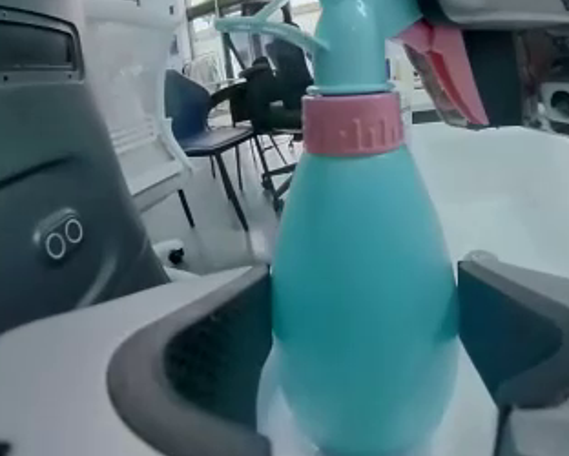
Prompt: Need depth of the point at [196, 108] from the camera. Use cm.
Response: Approx. 143.1 cm.

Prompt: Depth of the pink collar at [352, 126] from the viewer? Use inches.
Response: Approx. 3.2 in.

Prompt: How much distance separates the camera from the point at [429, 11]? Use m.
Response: Approx. 0.055 m.

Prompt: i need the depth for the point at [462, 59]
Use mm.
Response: Approx. 75 mm.

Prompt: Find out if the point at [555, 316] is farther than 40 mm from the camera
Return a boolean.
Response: True

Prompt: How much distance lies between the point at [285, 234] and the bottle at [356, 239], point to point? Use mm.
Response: Approx. 28 mm.

